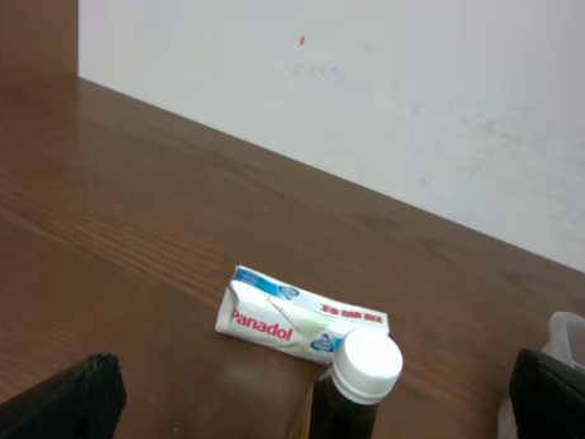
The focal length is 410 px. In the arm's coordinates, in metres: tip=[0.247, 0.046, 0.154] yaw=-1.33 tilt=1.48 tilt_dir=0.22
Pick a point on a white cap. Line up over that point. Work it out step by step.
White cap: pixel (367, 365)
Where the gripper would land: below the picture
Offset right in the picture ≈ 0.048 m
Offset up in the picture ≈ 0.060 m
Picture right, in the arm's axes = (cos(yaw), sin(yaw)) = (cos(-1.33), sin(-1.33)) = (0.238, -0.971)
Picture up, in the arm's axes = (-sin(yaw), cos(yaw)) = (0.971, 0.238)
Move = offset right × picture right + offset up × picture up = 0.048 × (0.238, -0.971) + 0.060 × (0.971, 0.238) = (0.070, -0.032) m
Target = tip + move = (0.247, 0.046) + (0.070, -0.032) = (0.317, 0.014) m
Distance to move = √(0.070² + (-0.032)²) = 0.077 m
Lined up before moving (within 0.02 m)? 0.077 ≥ 0.02, so no
